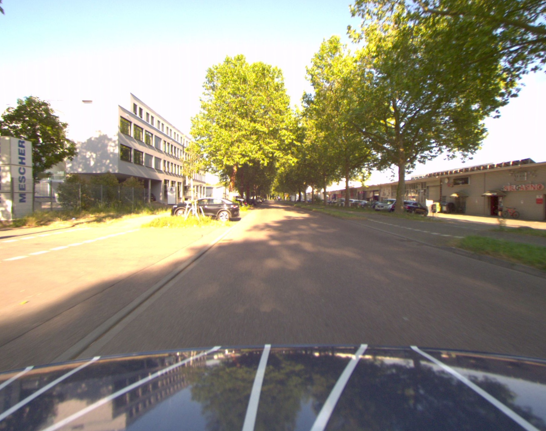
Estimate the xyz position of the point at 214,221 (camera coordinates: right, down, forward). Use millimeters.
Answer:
(-3599, 343, 17599)

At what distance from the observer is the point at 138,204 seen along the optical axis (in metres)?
27.6

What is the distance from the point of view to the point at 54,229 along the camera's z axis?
46.1 feet

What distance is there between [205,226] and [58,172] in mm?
30249

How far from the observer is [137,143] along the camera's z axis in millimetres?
37034

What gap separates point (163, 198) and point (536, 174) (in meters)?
47.3

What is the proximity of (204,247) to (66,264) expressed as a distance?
4014mm

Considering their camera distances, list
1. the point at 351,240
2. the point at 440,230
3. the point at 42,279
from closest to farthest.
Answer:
the point at 42,279
the point at 351,240
the point at 440,230

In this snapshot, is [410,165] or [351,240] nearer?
[351,240]

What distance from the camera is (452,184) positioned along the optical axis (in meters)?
39.1

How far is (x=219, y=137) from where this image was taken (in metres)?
26.5

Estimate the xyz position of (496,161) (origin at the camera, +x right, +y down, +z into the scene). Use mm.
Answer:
(24027, -5783, 30822)

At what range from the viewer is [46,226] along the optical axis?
1433cm

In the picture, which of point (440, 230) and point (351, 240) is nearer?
point (351, 240)

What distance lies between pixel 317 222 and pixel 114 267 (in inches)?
397

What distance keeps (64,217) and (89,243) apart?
822 centimetres

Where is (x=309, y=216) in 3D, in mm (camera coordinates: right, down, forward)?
(2306, 63, 18098)

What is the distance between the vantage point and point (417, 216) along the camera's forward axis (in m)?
16.5

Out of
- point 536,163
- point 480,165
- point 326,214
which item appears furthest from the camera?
point 480,165

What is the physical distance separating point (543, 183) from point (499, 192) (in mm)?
5216

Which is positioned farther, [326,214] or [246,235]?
[326,214]

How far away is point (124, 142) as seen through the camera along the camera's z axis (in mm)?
33881

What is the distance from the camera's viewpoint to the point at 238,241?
11.5 m
